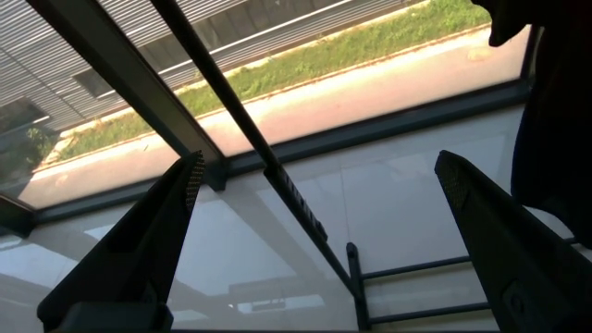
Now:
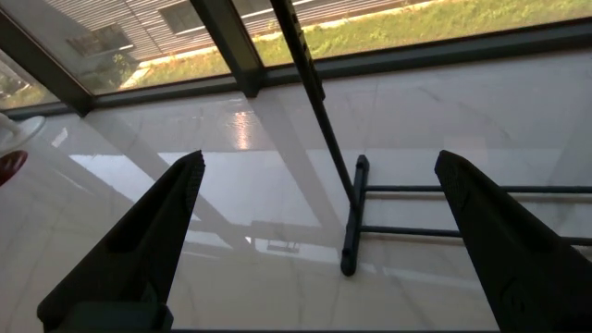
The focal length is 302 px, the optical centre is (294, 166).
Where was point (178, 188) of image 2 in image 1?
on the gripper
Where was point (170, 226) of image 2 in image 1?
on the gripper
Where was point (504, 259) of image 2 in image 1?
on the gripper
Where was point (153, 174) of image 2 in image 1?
hidden
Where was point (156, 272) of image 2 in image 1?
on the gripper
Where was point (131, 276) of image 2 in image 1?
on the gripper
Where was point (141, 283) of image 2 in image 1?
on the gripper
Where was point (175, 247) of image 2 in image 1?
on the gripper
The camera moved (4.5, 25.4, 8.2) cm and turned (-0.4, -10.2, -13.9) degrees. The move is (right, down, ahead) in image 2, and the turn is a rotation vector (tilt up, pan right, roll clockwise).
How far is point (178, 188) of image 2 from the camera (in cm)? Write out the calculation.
Match in image 1: it moves with the camera, so can't triangulate
Depth by eye: about 19.6 cm
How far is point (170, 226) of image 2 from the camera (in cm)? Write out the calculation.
Match in image 1: it moves with the camera, so can't triangulate
Depth by eye: about 17.9 cm
